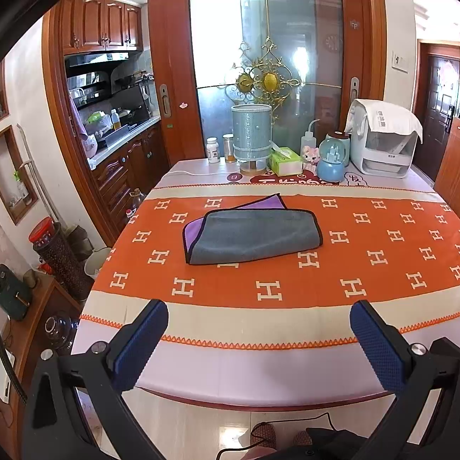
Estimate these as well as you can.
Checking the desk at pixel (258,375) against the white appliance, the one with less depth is the desk.
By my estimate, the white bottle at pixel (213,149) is 834mm from the camera.
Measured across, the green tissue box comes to 116mm.
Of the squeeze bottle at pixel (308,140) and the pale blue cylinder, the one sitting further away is the squeeze bottle.
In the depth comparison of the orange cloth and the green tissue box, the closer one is the orange cloth.
